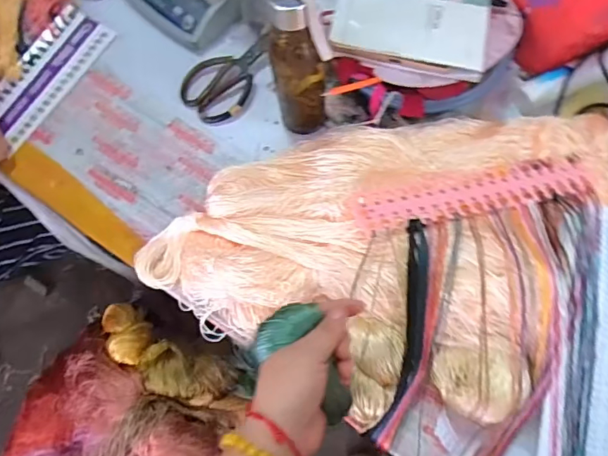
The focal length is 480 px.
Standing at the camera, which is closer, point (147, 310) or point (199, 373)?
point (199, 373)

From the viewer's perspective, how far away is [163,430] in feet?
2.86

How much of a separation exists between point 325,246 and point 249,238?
0.288 ft

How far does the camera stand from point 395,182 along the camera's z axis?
55.3 centimetres

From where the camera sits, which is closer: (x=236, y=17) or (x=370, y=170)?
(x=370, y=170)

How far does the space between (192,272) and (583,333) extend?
17.21 inches

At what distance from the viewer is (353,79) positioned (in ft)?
1.95

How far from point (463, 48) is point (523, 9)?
0.13m

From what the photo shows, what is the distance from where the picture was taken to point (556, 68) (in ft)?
2.17

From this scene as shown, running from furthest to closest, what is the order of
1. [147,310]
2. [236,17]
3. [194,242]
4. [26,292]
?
[26,292]
[147,310]
[236,17]
[194,242]

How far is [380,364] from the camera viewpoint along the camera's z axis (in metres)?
0.49

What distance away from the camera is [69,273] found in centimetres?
129.6

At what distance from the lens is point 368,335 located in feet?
1.63

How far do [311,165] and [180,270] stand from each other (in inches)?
8.14

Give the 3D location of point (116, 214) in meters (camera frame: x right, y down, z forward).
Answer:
(-0.247, -0.019, 0.655)

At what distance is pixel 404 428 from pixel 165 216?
0.39m

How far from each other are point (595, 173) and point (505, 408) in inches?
11.92

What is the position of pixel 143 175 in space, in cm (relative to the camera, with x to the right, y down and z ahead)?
(-21.5, -7.3, 66.1)

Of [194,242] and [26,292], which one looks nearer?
[194,242]

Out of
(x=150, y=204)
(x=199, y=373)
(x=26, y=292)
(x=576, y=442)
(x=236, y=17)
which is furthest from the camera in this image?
(x=26, y=292)

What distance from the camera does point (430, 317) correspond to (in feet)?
1.63

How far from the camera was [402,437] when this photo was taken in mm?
540

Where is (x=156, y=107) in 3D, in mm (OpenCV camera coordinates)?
(-208, -173, 691)
